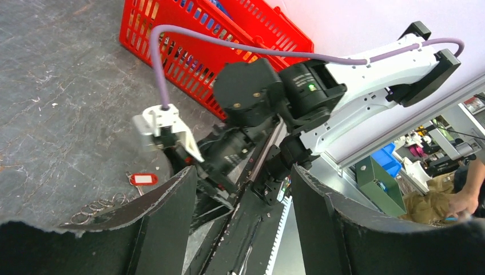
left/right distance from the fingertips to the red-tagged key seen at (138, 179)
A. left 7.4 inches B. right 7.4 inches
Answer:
A. left 7.4 inches
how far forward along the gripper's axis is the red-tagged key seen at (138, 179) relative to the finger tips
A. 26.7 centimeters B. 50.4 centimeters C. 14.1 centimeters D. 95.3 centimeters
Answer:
C. 14.1 centimeters
